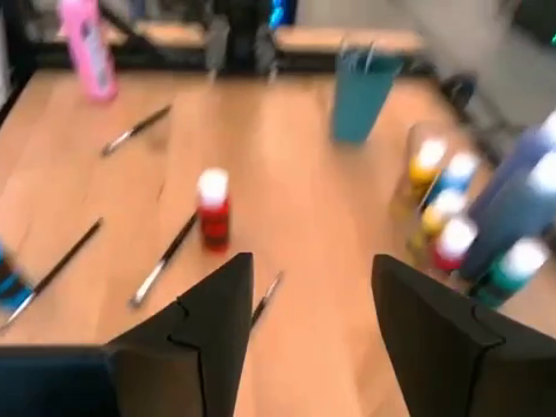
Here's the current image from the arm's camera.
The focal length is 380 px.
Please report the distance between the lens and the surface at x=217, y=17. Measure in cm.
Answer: Depth: 62.1 centimeters.
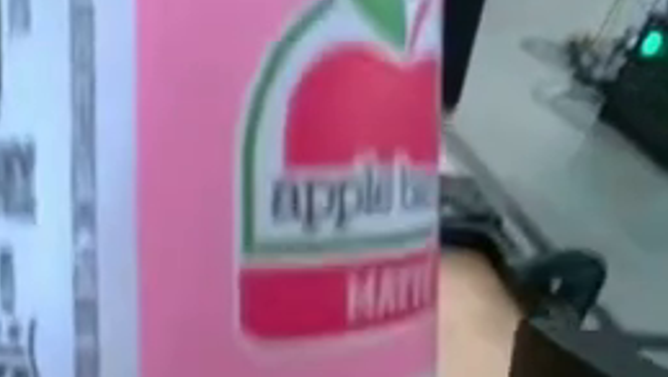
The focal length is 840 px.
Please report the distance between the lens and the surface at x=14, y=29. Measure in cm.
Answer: Depth: 5.9 centimeters.
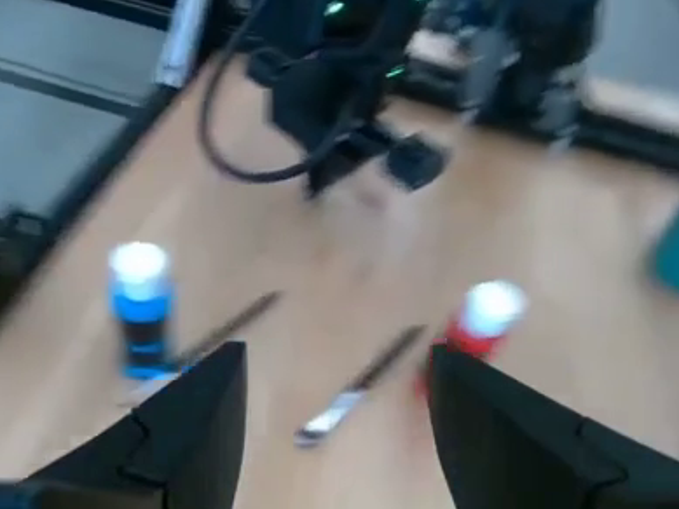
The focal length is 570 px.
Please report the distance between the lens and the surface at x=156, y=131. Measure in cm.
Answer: Depth: 54.0 centimeters.
